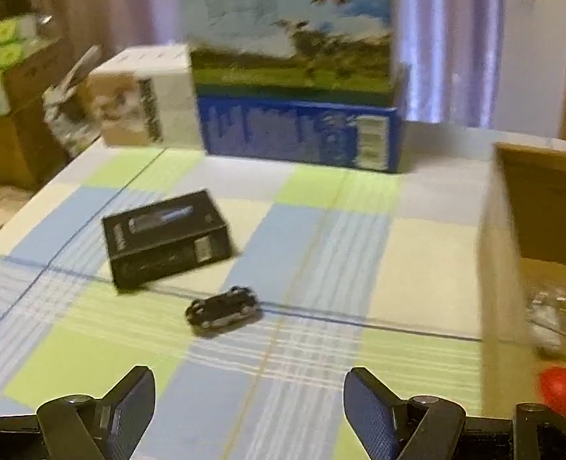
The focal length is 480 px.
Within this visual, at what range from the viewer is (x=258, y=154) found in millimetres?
688

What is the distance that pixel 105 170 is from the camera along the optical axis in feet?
2.311

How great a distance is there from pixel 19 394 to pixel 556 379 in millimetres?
449

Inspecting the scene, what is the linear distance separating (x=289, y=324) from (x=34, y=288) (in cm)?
29.0

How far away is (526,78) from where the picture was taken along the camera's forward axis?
100.6 cm

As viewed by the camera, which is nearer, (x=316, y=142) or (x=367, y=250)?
(x=367, y=250)

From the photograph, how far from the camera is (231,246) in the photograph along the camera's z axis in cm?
53.5

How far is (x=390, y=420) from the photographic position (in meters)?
0.098

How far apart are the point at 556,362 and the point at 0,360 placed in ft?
1.703

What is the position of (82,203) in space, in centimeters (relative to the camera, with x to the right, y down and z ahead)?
(-27.5, -3.9, 63.1)

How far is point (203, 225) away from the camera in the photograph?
1.629ft

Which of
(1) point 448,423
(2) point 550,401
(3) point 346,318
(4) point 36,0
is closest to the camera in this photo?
(1) point 448,423

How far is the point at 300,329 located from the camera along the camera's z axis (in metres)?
0.432

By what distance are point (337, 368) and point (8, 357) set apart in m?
0.314

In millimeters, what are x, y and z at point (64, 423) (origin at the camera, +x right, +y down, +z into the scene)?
(-41, 37, 81)

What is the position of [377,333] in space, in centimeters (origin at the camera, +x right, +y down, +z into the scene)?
(8.5, 9.1, 42.1)

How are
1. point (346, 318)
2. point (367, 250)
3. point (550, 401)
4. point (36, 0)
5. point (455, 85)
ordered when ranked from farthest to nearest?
1. point (36, 0)
2. point (455, 85)
3. point (367, 250)
4. point (346, 318)
5. point (550, 401)

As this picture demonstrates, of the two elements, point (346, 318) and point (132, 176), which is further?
point (132, 176)

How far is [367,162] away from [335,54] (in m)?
0.150

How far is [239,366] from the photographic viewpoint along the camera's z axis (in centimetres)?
40.1

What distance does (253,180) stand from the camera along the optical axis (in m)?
0.651

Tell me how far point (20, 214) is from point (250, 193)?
33.1 cm

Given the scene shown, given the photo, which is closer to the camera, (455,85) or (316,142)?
(316,142)
